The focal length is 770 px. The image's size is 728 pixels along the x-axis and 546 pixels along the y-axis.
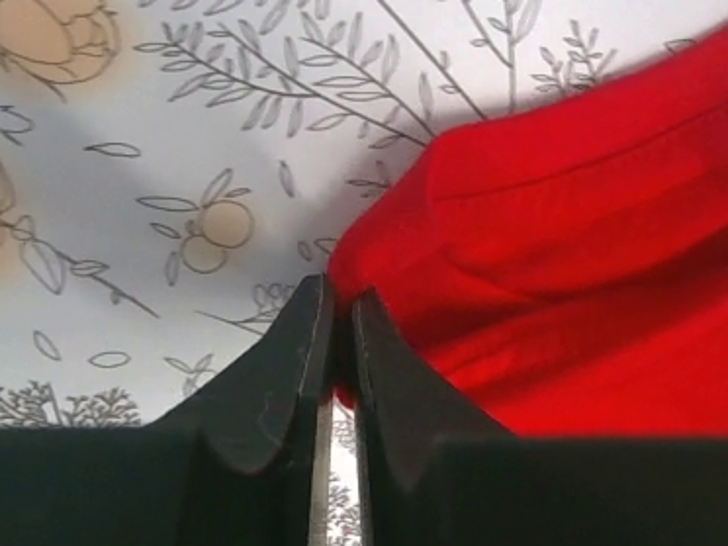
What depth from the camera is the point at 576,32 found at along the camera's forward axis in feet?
0.44

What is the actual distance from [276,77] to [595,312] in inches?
3.19

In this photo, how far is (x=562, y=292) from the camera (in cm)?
15.7

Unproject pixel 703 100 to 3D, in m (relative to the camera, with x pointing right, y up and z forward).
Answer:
(0.065, 0.033, 0.145)

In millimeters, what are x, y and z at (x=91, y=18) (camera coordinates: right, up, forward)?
(-43, 40, 117)

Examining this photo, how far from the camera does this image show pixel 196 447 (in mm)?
37

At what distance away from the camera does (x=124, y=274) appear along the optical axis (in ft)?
0.47

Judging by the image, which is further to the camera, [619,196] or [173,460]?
[619,196]

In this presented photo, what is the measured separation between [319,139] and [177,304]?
43 millimetres

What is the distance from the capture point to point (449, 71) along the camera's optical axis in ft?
0.44

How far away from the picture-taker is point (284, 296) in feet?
0.50

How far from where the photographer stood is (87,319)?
0.15m

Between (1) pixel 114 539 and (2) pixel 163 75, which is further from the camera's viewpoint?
(2) pixel 163 75

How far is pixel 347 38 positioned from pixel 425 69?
0.01m

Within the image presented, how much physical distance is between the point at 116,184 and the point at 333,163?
3.9cm

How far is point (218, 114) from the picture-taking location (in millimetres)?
130

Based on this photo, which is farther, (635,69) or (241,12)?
(635,69)

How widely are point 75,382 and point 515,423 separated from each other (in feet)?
0.30

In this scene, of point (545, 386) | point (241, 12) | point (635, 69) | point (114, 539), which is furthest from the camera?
point (545, 386)

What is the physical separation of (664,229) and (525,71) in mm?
44

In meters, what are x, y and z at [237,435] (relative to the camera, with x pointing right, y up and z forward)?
(-0.012, -0.016, 0.077)

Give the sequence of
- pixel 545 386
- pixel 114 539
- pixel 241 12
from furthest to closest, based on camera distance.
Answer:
1. pixel 545 386
2. pixel 241 12
3. pixel 114 539

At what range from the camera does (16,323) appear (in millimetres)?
144
